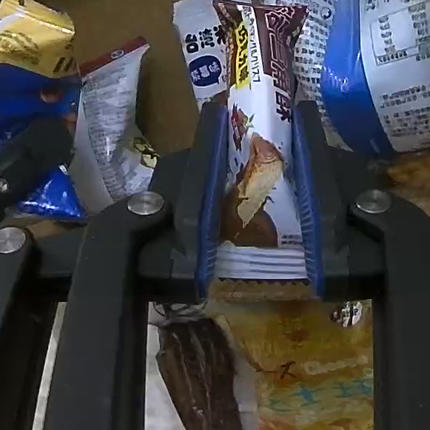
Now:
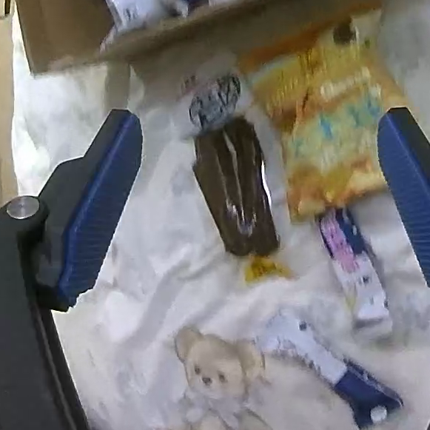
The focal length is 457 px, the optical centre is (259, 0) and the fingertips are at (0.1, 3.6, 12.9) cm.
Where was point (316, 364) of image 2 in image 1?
out of view
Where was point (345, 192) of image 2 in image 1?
out of view
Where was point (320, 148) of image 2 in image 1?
[298, 409]
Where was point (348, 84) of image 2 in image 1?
[339, 366]
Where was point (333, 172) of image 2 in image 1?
[310, 427]
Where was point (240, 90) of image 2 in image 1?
[211, 304]
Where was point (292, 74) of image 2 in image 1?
[271, 334]
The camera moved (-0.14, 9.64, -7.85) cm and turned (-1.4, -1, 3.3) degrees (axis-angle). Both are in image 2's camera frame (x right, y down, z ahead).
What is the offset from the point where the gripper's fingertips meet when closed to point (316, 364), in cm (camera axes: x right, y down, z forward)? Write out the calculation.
Match in image 1: out of view, so can't triangulate
Estimated depth ≈ 18.5 cm
Right of the camera ≈ 3.1 cm
Down from the camera ≈ 19.4 cm
From the fingertips = (right, down, depth) - fingertips = (3.1, 19.4, 18.5) - (0.1, 3.6, 12.9) = (3.0, 15.8, 5.6) cm
Would the fingertips close on that exact spot? no
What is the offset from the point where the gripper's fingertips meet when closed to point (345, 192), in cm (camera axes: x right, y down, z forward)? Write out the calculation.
Match in image 1: out of view, so can't triangulate
Estimated depth ≈ 21.4 cm
Right of the camera ≈ 4.4 cm
Down from the camera ≈ 9.7 cm
From the fingertips = (right, down, depth) - fingertips = (4.4, 9.7, 21.4) - (0.1, 3.6, 12.9) = (4.3, 6.1, 8.5) cm
Would the fingertips close on that exact spot? no
